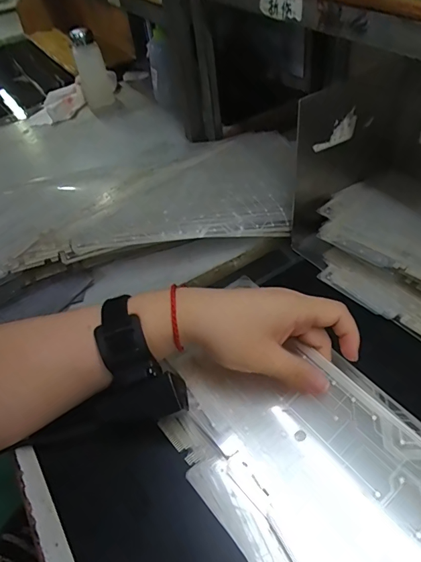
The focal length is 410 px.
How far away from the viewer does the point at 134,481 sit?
31.3 cm

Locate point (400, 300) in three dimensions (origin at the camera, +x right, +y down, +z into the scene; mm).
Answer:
(185, 19, 397)

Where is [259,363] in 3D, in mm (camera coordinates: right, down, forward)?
(39, 64, 320)

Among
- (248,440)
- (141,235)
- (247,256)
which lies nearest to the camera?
(248,440)

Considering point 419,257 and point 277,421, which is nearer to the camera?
point 277,421

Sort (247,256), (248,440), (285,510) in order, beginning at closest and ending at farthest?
1. (285,510)
2. (248,440)
3. (247,256)

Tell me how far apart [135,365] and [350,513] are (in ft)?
0.609

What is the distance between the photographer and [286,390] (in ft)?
1.107

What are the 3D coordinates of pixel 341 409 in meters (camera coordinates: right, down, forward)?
(0.101, 0.099, 0.314)

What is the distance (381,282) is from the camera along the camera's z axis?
418 mm

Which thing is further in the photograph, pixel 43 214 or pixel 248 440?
pixel 43 214

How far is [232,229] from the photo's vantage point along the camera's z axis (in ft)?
1.509

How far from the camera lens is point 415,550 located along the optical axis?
0.256m

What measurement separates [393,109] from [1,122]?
0.733 m

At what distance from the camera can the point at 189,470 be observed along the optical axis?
1.041 feet

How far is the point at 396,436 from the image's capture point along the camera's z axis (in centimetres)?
29.0

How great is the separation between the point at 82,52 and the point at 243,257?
1.954ft

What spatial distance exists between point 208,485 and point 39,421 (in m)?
0.144

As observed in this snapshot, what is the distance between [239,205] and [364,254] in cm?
14.9

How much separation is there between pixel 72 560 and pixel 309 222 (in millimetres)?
389

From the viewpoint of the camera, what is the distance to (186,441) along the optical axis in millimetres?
330

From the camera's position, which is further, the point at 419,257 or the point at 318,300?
the point at 419,257

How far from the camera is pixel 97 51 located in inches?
31.70
